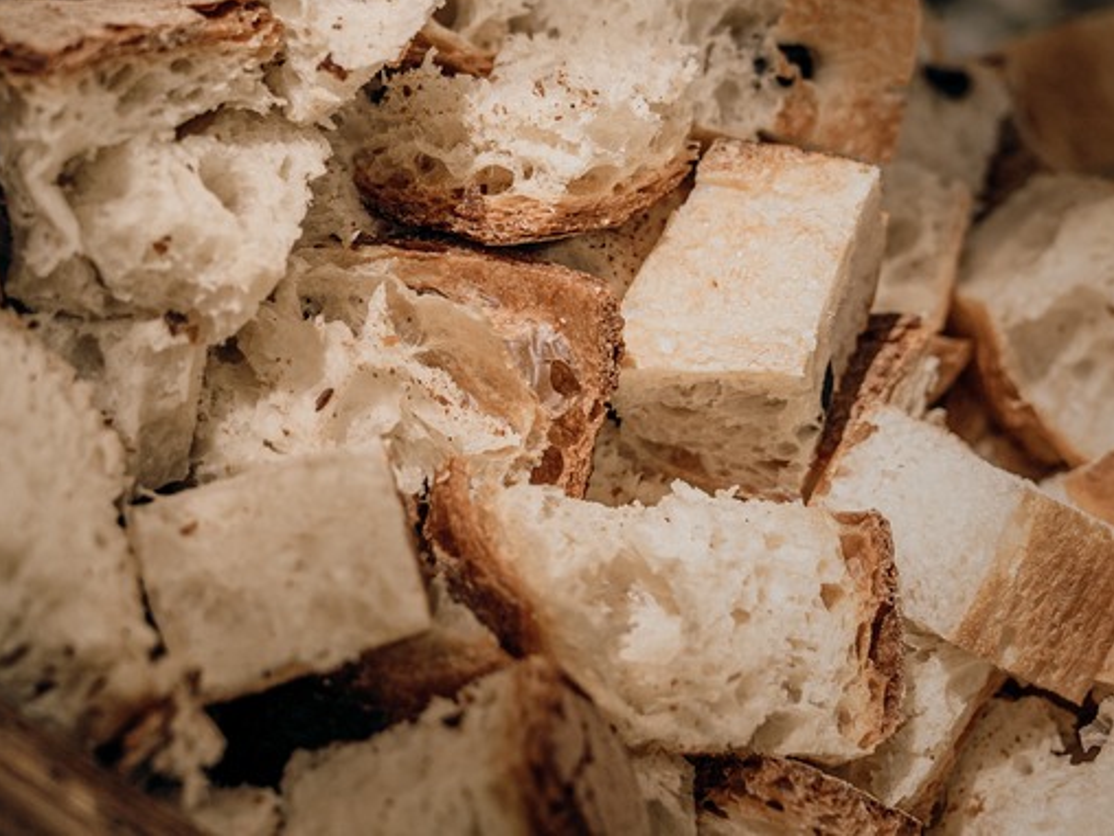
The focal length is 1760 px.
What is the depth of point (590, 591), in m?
0.170
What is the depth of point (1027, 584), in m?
0.187
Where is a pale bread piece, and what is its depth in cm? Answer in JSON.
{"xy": [689, 613], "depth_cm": 17.1}
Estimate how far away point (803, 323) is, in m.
0.192
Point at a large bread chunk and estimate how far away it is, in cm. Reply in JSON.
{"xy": [777, 321], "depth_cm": 19.3}
